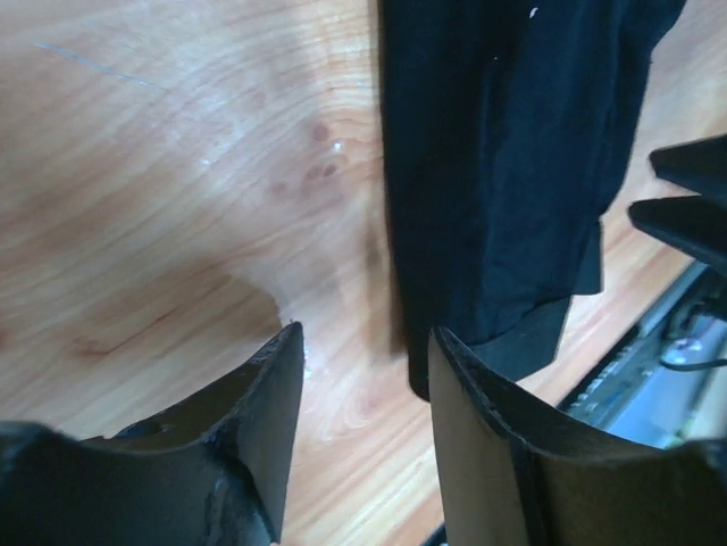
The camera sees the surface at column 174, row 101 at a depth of 10.4 cm.
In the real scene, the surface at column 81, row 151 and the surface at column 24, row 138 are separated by 1.0 cm, point to point.
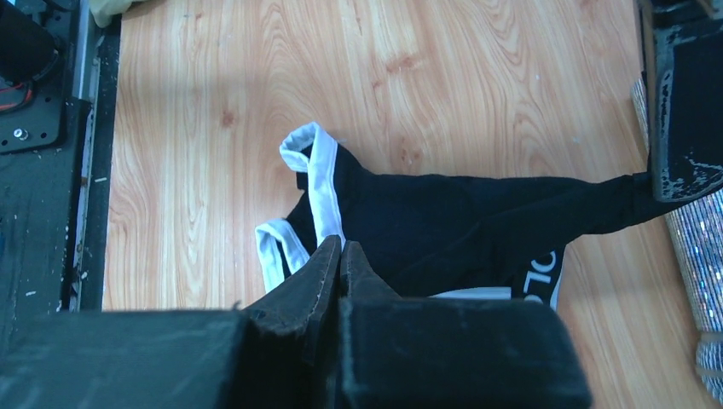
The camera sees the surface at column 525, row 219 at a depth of 21.2 cm.
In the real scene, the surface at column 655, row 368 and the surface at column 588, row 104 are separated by 20.4 cm, point to point.
